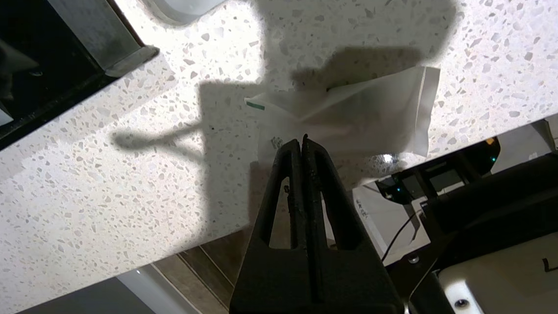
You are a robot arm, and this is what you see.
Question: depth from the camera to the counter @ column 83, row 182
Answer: 214 mm

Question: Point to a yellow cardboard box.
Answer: not in frame

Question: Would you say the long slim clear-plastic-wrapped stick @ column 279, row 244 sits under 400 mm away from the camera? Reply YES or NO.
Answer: not in the image

